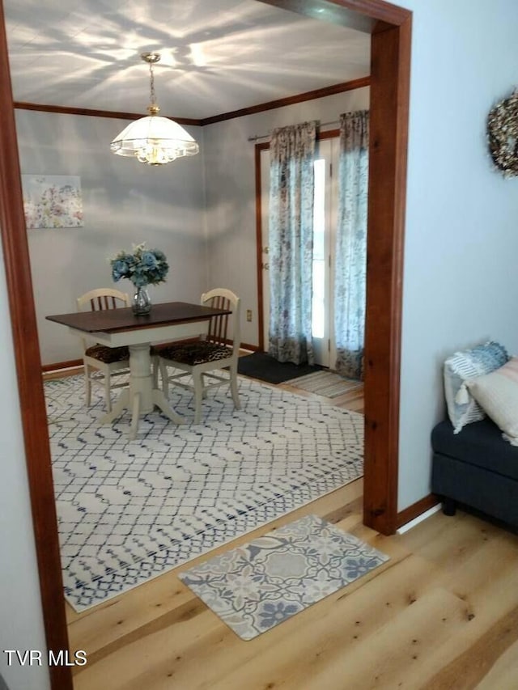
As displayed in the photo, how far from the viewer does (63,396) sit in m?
4.64

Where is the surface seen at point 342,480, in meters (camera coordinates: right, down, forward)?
(0.47, 0.75, 3.10)

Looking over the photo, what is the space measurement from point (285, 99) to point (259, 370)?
2.54 m

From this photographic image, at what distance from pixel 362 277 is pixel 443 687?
3.45m

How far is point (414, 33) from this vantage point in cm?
221

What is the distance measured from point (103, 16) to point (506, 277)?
8.54 feet

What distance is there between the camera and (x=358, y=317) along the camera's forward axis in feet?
15.8

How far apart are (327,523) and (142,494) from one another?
3.29 feet

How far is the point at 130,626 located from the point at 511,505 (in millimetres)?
1635

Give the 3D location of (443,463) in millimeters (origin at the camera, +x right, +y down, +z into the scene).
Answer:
(885, 568, 2670)

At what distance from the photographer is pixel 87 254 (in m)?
5.51

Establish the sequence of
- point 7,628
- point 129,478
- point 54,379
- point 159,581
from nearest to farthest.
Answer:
point 7,628 < point 159,581 < point 129,478 < point 54,379

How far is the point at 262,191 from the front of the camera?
5641mm

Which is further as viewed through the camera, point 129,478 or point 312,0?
point 129,478

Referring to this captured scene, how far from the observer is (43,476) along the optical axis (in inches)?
57.1

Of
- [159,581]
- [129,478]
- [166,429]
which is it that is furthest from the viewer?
[166,429]

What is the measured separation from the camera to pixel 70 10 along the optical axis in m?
2.89

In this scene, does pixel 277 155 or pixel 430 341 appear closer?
pixel 430 341

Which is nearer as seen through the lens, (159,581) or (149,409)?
(159,581)

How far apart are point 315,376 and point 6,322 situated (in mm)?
3915

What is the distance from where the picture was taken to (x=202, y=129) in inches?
243

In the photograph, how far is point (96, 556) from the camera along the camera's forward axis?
2.44 metres

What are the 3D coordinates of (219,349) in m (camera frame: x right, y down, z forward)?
(-0.29, 0.04, 4.17)
